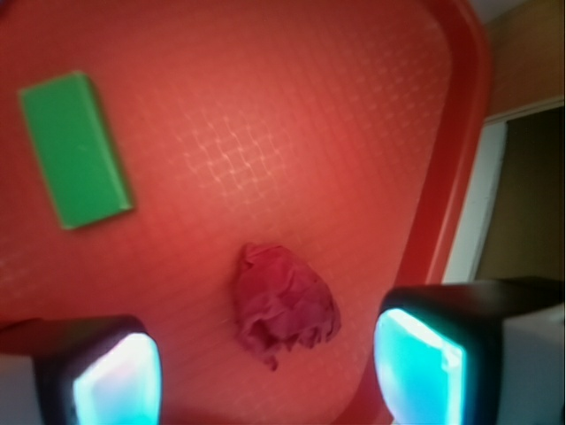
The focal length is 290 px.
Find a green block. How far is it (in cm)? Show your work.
Position in the image: (73, 145)
Opposite edges: (51, 79), (97, 219)
Apparent size = √((97 - 51)² + (219 - 79)²) = 147 px
Real size ≈ 6.0 cm
Depth = focal length · real size / apparent size = 290 · 6.0 / 147 = 11.8 cm
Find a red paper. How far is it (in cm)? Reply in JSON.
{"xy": [286, 305], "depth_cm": 10.7}
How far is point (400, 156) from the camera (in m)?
0.166
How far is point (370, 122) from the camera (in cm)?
16.1
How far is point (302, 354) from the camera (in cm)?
15.2
